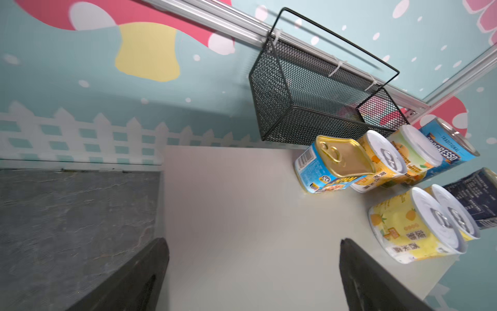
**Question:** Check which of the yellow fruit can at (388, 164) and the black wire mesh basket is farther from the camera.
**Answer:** the black wire mesh basket

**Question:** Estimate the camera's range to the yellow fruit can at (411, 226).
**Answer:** 207 millimeters

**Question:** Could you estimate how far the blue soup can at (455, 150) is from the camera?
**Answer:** 290 millimeters

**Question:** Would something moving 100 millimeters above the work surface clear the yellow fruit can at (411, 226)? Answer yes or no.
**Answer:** yes

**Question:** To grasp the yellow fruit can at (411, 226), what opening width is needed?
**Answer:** 92 millimeters

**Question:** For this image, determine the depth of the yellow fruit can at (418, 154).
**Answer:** 264 millimeters

